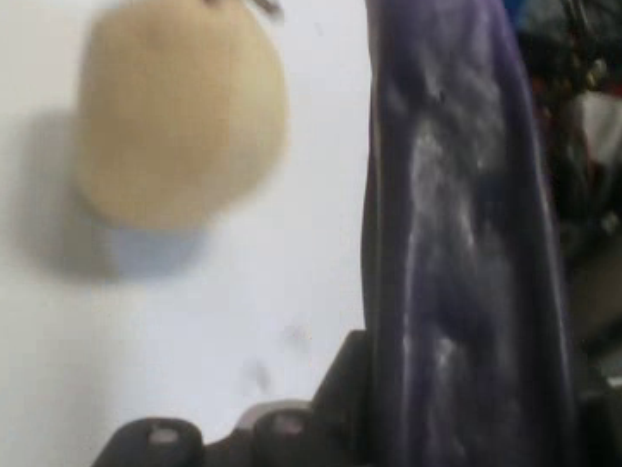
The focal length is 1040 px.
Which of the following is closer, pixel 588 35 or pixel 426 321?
pixel 426 321

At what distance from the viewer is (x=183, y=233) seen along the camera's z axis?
13.89 inches

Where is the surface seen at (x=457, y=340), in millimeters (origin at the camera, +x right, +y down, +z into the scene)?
(21, 16, 155)

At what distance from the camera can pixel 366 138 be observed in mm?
406

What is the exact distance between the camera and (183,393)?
0.326 meters

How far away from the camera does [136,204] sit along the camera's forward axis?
12.50 inches

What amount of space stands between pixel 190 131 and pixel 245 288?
0.074 meters

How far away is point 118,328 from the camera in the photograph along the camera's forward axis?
32.7cm

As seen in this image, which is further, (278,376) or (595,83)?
(595,83)

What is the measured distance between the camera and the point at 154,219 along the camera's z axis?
0.323 metres

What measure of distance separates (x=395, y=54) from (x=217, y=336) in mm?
184

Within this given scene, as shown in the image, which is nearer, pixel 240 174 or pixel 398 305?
pixel 398 305

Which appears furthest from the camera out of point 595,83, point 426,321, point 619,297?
point 595,83

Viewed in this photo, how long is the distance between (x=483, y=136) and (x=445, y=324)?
3.3 cm

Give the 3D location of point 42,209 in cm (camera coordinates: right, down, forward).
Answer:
(-8.8, -0.8, 33.6)

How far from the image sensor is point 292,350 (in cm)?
34.9

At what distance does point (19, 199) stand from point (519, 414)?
0.225 metres

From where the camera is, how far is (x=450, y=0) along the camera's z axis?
0.580 ft

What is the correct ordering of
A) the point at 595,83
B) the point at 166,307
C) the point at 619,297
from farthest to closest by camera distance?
the point at 595,83, the point at 619,297, the point at 166,307

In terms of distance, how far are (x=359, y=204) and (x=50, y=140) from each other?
0.379 feet

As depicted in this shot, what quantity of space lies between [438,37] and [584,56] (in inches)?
22.05

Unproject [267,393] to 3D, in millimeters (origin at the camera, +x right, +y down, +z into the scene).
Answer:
(-14, 52, 338)

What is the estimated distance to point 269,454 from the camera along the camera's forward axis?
130 mm
